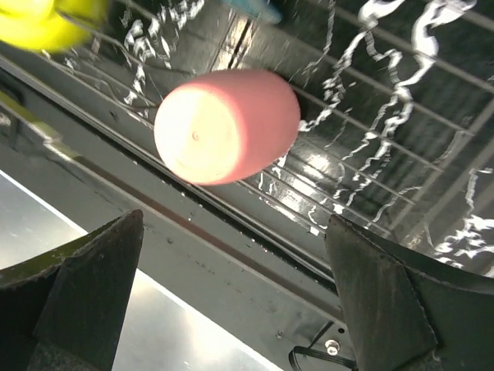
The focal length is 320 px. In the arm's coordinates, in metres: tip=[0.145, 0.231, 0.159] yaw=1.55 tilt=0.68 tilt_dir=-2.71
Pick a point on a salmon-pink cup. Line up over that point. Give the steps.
Salmon-pink cup: at (227, 125)
Where the gripper would land: (289, 157)
Error right in the image ≈ -0.007 m
Error up in the image ≈ 0.041 m
Image right, in the arm's axes = (cos(yaw), sin(yaw)) = (cos(1.55), sin(1.55)) = (0.021, 1.000)
Image up, in the arm's axes = (-sin(yaw), cos(yaw)) = (-1.000, 0.021)
Move = error right × image right + error up × image up = -0.007 × (0.021, 1.000) + 0.041 × (-1.000, 0.021) = (-0.041, -0.006) m
Goal = tip + move = (0.145, 0.231) + (-0.041, -0.006) = (0.104, 0.225) m
Length of the move = √((-0.041)² + (-0.006)²) = 0.041 m
Lined up already (within 0.02 m)? 0.041 ≥ 0.02, so no
